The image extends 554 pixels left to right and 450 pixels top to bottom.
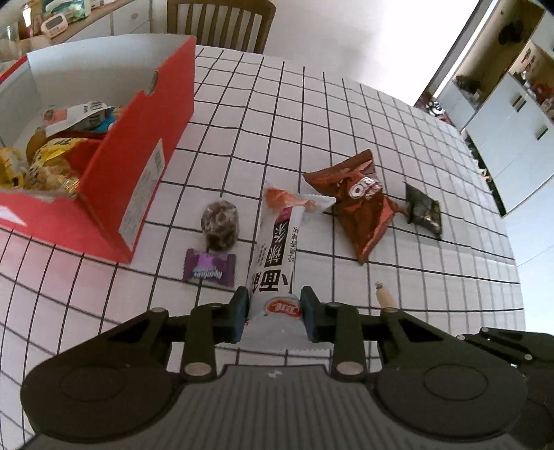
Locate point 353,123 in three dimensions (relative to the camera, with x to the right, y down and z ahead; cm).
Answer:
(11.5, -15.7, 34.4)

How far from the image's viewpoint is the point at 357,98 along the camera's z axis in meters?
0.386

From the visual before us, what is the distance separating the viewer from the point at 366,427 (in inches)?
1.43

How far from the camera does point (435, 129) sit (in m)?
0.420

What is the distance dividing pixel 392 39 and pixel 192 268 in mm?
1133

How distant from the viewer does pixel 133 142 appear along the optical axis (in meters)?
0.153

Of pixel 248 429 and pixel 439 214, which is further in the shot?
pixel 439 214

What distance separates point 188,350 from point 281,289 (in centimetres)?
6.9

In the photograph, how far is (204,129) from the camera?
274 mm

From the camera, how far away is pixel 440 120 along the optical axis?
0.447 meters

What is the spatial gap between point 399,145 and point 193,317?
1.236 ft

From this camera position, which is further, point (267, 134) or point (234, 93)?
point (234, 93)

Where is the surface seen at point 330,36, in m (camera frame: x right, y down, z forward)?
(0.223, -0.777, 0.803)

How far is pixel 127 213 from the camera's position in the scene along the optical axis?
6.60 inches

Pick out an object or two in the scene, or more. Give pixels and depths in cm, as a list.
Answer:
- white packet [277, 249]: 14.8 cm
- grid-lined counter [346, 114]: 35.1 cm

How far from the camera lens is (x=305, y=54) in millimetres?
891

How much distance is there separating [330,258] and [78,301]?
0.740 feet

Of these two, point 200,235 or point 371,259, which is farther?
point 371,259
